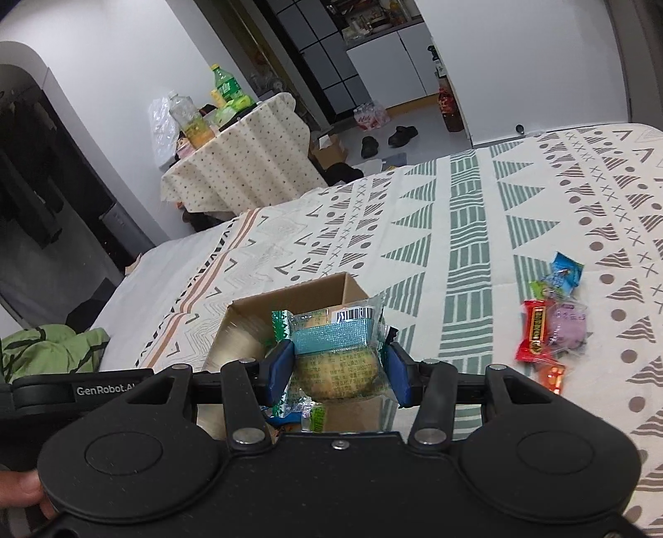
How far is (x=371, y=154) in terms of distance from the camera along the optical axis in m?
1.991

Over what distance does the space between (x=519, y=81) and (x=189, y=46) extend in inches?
69.67

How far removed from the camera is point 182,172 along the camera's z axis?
88.8 cm

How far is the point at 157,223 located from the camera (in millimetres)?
1584

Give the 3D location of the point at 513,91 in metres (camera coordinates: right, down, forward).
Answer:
(0.803, -0.838, 1.082)

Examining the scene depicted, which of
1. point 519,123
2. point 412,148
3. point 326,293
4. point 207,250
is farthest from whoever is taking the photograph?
point 412,148

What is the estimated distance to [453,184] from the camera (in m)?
0.496

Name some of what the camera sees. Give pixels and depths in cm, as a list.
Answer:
- pastry [336, 360]: 12.5 cm
- bedspread [477, 231]: 38.6 cm

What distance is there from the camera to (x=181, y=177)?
2.962 feet

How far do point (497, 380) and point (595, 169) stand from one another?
46.0cm

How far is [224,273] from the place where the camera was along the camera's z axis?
679 mm

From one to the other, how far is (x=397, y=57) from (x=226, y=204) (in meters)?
2.061

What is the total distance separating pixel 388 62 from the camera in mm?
2136

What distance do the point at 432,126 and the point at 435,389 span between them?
2199 millimetres

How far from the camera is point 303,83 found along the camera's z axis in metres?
2.922

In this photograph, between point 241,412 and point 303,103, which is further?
point 303,103

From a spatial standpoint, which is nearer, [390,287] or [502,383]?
[502,383]

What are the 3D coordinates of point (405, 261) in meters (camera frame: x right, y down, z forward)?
(0.089, -0.015, 0.416)
